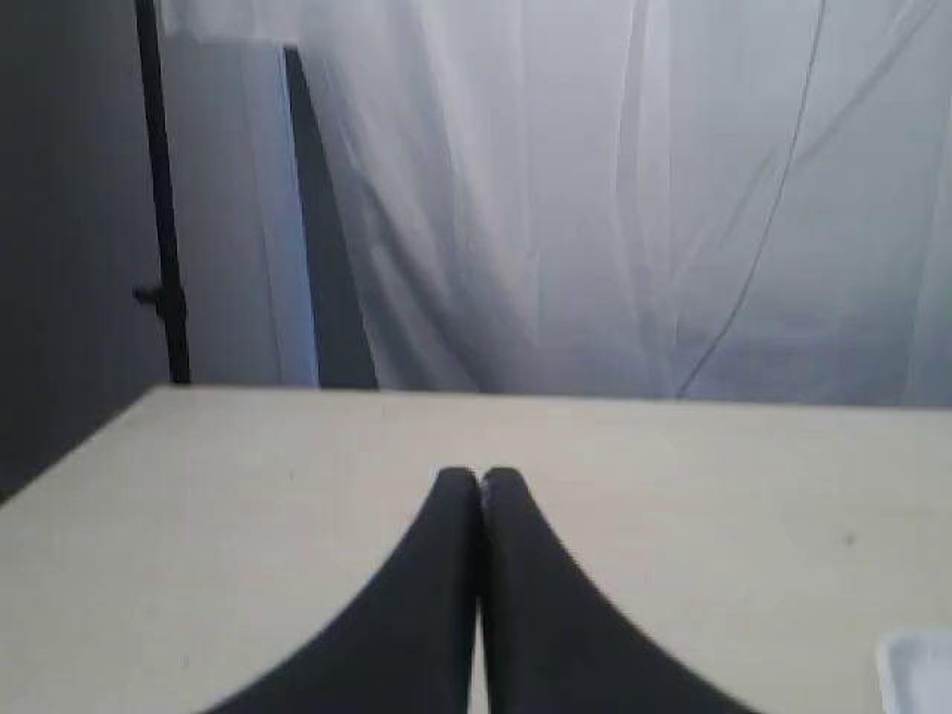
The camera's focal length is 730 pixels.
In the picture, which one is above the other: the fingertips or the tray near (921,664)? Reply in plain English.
In the picture, the fingertips are above the tray near (921,664).
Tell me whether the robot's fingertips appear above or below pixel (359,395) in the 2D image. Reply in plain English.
In the 2D image, the robot's fingertips are below pixel (359,395).
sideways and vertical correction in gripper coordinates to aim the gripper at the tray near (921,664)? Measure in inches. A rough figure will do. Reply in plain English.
In the gripper's own frame, pointing the fingers straight at the tray near (921,664) calls for a shift of 9 in right and 9 in down.
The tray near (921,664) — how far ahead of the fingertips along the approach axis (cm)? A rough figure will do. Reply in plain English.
The forward offset of the tray near (921,664) from the gripper's fingertips along the gripper's axis is 20 cm.
